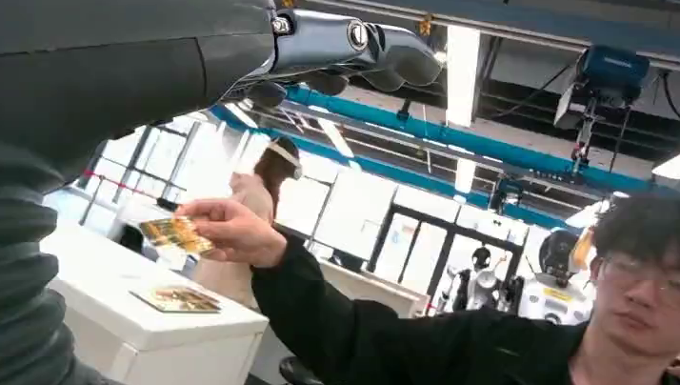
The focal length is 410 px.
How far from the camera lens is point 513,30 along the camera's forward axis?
2532 mm

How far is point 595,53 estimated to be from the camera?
6.514 feet

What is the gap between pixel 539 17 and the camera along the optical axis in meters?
2.509

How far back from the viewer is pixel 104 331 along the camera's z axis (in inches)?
11.19

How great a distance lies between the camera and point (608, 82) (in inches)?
78.94

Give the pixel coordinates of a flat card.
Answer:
[176, 297]

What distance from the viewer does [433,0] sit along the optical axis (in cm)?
281.6

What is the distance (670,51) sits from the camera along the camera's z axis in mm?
2153
